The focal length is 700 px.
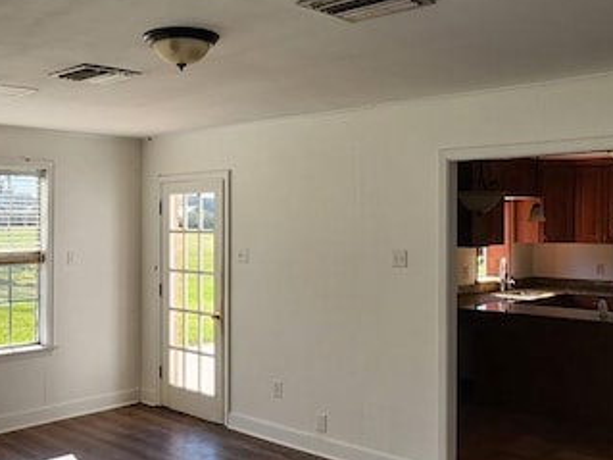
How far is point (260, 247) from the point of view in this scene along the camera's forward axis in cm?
557

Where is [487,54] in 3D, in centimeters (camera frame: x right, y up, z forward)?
(83, 82, 340)

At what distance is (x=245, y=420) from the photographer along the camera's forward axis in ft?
18.5

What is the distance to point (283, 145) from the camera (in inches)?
212

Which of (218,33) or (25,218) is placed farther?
(25,218)

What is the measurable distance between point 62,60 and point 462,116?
2.43 metres

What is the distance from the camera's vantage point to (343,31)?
2.92 m

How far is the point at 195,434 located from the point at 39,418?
134cm

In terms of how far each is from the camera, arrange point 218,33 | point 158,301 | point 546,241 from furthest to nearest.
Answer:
point 546,241 → point 158,301 → point 218,33

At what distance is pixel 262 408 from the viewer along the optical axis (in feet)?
18.2

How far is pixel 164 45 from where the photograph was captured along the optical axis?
9.10ft

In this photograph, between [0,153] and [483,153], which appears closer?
[483,153]

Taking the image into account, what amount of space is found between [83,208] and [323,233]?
2.25 metres

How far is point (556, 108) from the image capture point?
4.11m

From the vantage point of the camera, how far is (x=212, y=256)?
592cm

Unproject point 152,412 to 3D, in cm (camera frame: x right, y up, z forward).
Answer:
(-136, -161, 611)

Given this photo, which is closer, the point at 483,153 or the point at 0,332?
the point at 483,153

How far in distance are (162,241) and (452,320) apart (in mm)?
2869

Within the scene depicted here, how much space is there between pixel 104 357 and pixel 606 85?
451cm

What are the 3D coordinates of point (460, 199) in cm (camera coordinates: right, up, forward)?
(142, 29, 684)

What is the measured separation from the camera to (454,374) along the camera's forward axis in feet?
15.1

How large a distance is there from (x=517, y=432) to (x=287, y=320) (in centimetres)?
211

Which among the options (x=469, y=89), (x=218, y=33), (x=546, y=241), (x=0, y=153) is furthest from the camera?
(x=546, y=241)
